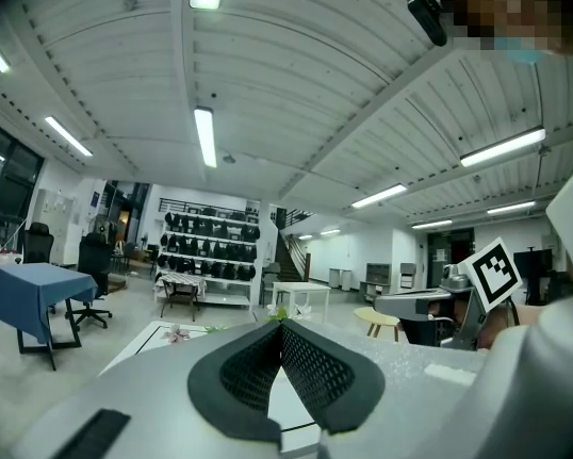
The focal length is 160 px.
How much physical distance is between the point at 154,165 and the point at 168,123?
5.445ft

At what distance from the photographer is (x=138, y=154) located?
96.73 inches

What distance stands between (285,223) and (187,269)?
3.972 metres

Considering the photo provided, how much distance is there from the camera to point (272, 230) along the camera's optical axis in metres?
5.898

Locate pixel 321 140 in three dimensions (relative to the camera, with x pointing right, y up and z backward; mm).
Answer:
(517, 1331, -2213)

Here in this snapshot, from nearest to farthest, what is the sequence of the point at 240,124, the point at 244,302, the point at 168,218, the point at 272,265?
the point at 240,124, the point at 168,218, the point at 244,302, the point at 272,265

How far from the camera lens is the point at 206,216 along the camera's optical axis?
3094 mm

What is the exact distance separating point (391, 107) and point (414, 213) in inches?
163.40

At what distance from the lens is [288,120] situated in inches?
75.83

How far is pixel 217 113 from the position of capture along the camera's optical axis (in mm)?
1788

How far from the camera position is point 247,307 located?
3.347 meters

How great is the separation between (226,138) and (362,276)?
17.228 ft

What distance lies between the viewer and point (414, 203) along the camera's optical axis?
3.657 m

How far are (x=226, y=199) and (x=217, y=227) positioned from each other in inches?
119.14

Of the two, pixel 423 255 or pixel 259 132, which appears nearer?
pixel 259 132

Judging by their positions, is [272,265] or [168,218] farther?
[272,265]

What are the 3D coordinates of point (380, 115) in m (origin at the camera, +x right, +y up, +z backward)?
(1.043, 1.269, -1.448)

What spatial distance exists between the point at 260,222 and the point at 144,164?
3.132 m

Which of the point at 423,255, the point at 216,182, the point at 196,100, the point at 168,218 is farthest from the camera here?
the point at 423,255

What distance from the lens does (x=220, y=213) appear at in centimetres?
334.5

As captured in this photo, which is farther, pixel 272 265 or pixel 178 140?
pixel 272 265

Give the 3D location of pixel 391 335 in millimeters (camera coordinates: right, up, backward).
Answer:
(1804, -1780, -2138)

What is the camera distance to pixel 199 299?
106.93 inches
